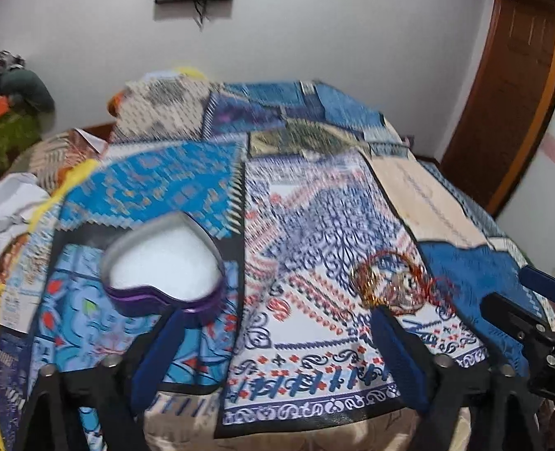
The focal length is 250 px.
the heart-shaped purple tin at pixel 164,269 distance from viewpoint ... 18.1 cm.
depth to the spot at 337,52 ... 125.5 cm.
depth reading for the spot at 474,244 ... 24.2 cm.
the spot at 238,121 vs the spot at 489,283 depth delta ... 43.0 cm.
the spot at 372,129 to the heart-shaped purple tin at pixel 164,269 straight line ... 68.4 cm.
